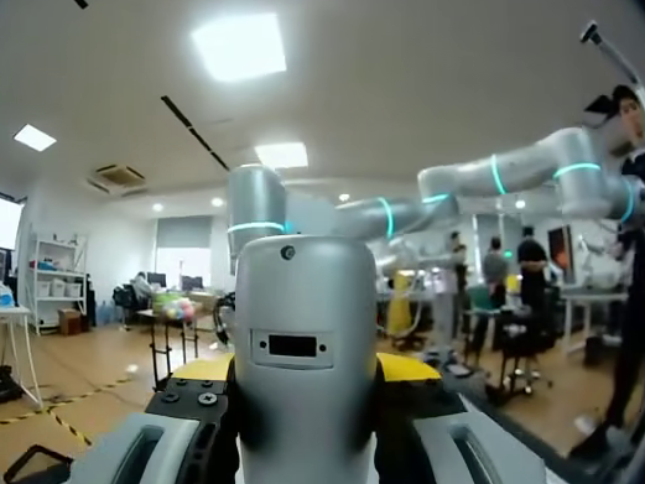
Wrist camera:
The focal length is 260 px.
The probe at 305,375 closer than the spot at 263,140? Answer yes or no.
yes
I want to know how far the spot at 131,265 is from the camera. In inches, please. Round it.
approximately 175 inches
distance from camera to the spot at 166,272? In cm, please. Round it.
approximately 486 centimeters
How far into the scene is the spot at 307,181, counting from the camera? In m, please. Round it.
approximately 4.03 meters
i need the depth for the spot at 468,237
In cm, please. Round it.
approximately 443 centimeters
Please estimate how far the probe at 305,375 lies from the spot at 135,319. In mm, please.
approximately 5586 millimeters
